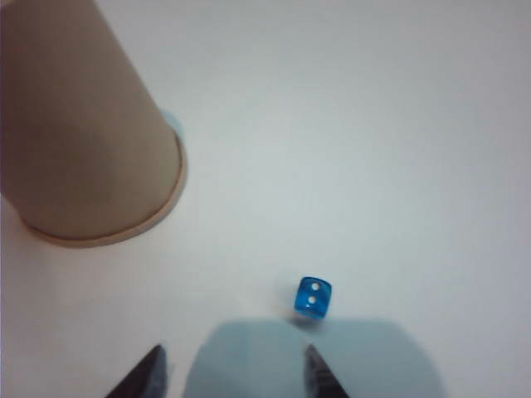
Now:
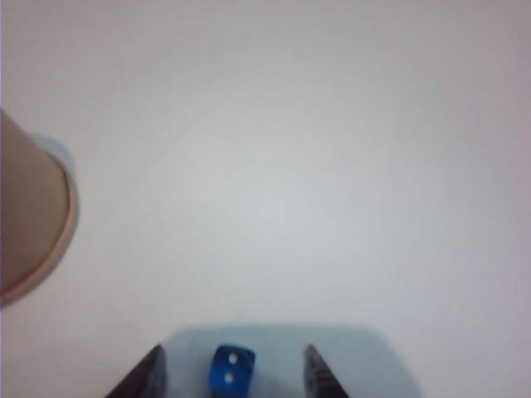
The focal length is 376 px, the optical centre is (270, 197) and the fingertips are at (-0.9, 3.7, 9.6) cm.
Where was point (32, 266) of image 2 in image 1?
[155, 208]
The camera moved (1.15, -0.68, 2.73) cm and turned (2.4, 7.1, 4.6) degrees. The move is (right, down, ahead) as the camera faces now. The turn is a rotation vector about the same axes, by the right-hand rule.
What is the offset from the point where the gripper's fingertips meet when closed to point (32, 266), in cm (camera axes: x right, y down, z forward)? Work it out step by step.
Match in image 1: (155, 208)
Lens distortion: small
Without the rotation = (155, 208) rotated by (-2.4, -7.1, -4.6) degrees = (103, 236)
Parallax in x = 103 - 32 = 71 px
Pixels from centre = 103 - 270 = -167 px
Depth = (focal length · move right - pixels from centre · move ahead) / parallax = (376 · 1.15 - (-167) · 2.73) / 71 = (432.4 - (-455.91)) / 71 = 888.31 / 71 = 12.5 cm
Right of the camera = (x - centre x) · depth / focal length = (32 - 270) · 12.5 / 376 = -7.9 cm
Down from the camera = (y - centre y) · depth / focal length = (266 - 197) · 12.5 / 376 = 2.3 cm
Offset = (right, down, depth) - fingertips = (-7.9, 2.3, 12.5) - (-0.9, 3.7, 9.6) = (-7.0, -1.4, 2.9) cm
If I closed now, would that point be between the fingertips? no
